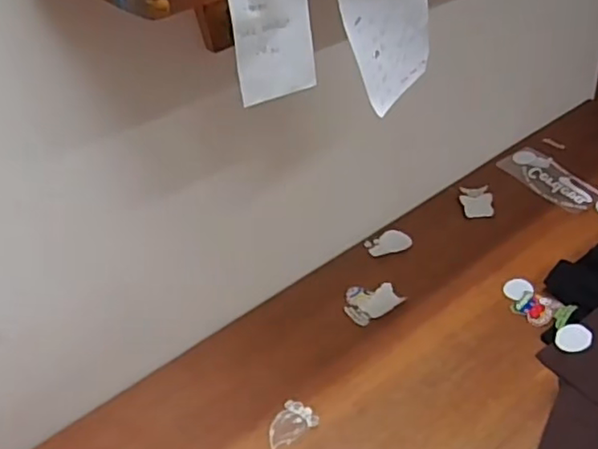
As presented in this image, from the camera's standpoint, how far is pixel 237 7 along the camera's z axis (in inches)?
21.54

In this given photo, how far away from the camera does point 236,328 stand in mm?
1139

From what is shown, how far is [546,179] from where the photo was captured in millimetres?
1335

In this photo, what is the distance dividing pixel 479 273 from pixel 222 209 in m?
0.48

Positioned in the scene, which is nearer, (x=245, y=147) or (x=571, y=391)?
(x=571, y=391)

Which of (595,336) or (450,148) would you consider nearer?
(595,336)

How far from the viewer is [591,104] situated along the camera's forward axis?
5.150 ft

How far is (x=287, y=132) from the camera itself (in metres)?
1.08

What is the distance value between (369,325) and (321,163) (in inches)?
11.85

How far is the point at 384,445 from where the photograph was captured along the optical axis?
2.946ft

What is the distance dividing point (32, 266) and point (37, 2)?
0.35m

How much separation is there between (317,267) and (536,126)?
27.10 inches

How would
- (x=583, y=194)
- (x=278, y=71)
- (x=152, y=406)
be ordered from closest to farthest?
(x=278, y=71)
(x=152, y=406)
(x=583, y=194)

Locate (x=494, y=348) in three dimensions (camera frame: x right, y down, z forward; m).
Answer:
(0.322, 0.206, 0.990)

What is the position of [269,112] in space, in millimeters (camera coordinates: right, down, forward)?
(-41, -175, 1046)

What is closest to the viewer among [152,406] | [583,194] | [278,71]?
[278,71]

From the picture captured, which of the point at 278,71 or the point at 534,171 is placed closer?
the point at 278,71

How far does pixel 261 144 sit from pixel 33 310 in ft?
1.35

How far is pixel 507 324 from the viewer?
3.372ft

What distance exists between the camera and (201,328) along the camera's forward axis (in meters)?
1.12

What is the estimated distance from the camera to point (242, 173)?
3.498ft

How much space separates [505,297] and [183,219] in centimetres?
56.8

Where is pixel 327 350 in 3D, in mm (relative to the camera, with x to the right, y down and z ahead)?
(50, 214, 1057)
